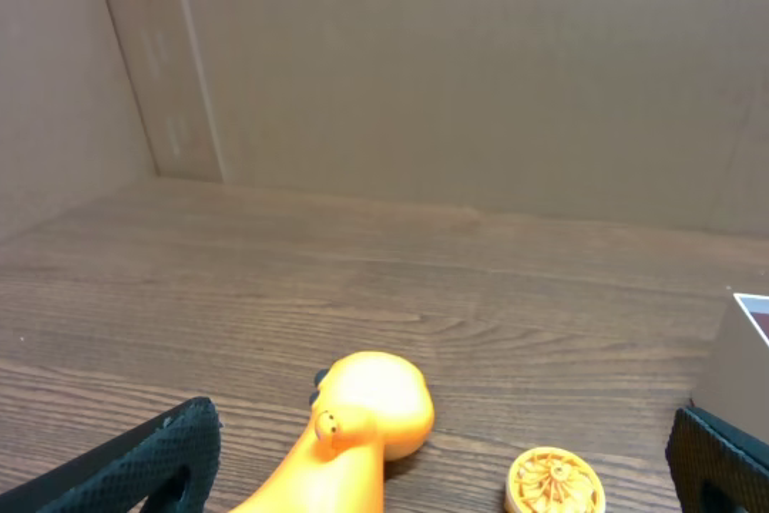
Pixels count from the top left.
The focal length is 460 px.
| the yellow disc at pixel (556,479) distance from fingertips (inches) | 7.3 |
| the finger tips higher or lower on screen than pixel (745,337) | lower |
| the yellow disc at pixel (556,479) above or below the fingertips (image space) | below |
